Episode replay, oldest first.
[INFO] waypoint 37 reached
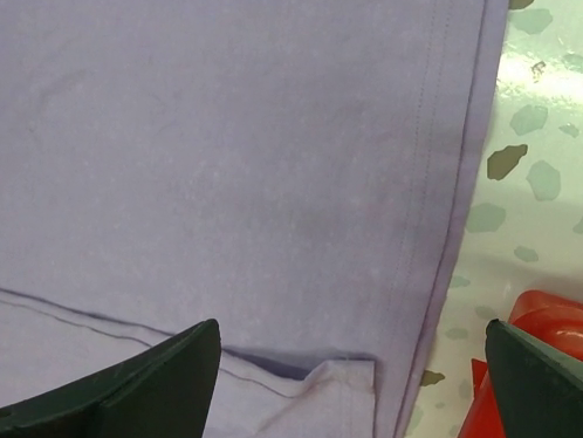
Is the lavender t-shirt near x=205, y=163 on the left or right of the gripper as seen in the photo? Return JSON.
{"value": "left"}
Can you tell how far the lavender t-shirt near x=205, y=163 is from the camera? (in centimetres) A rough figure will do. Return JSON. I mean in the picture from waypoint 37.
{"value_cm": 24}
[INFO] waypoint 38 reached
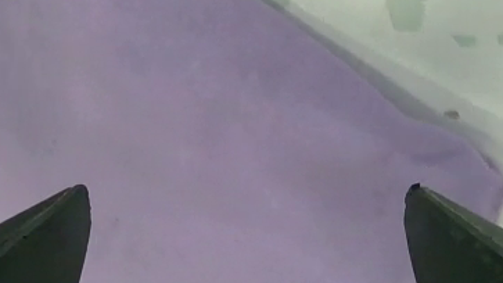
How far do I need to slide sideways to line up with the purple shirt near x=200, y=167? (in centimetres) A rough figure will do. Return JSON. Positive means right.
{"right_cm": -2}
